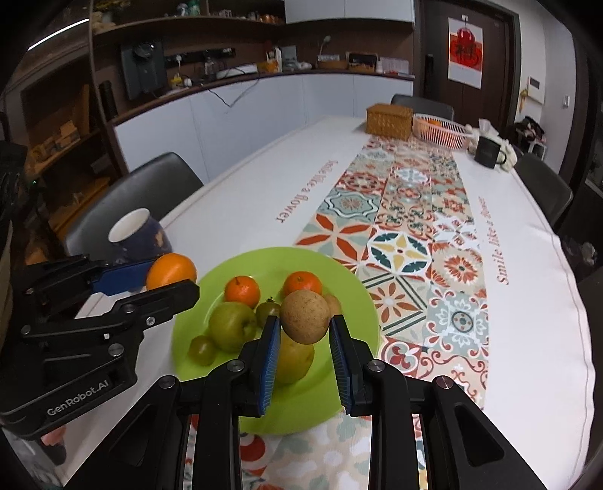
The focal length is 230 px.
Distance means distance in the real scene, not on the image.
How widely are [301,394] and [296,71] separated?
6.549 ft

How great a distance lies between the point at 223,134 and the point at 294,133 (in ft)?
1.74

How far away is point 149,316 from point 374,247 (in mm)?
292

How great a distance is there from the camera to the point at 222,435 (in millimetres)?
46

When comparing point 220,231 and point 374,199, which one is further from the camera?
point 374,199

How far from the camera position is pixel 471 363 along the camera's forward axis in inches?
7.44

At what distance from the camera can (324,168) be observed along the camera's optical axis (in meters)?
0.51

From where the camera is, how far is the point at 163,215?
17.74 inches

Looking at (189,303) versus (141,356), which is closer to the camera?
(189,303)

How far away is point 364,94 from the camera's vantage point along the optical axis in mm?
1420

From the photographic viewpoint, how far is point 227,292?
240 mm

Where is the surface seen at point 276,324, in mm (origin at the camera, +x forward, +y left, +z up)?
(109, 14, -32)

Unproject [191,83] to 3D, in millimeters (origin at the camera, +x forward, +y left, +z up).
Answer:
(930, 656, 1014)

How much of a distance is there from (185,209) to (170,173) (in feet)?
0.41

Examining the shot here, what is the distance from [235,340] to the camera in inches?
7.80

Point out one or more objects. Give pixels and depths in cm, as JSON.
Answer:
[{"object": "brown round fruit", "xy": [305, 316], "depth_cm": 10.9}, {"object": "green apple", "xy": [231, 326], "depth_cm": 19.7}, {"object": "orange", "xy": [172, 271], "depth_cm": 12.6}]

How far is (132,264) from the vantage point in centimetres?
12.2

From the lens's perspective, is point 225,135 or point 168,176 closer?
point 168,176
